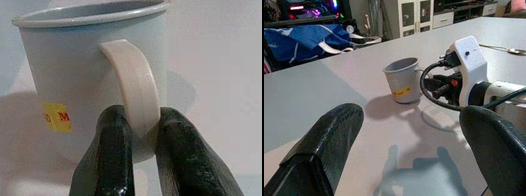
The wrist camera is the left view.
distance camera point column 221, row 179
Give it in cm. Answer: Approx. 6.2 centimetres
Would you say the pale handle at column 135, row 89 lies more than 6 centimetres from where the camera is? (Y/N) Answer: Y
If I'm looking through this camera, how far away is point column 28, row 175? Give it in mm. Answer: Approx. 138 millimetres
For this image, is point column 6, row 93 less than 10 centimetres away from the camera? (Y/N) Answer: N
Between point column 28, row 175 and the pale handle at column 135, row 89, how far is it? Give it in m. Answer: Approx. 0.095 metres
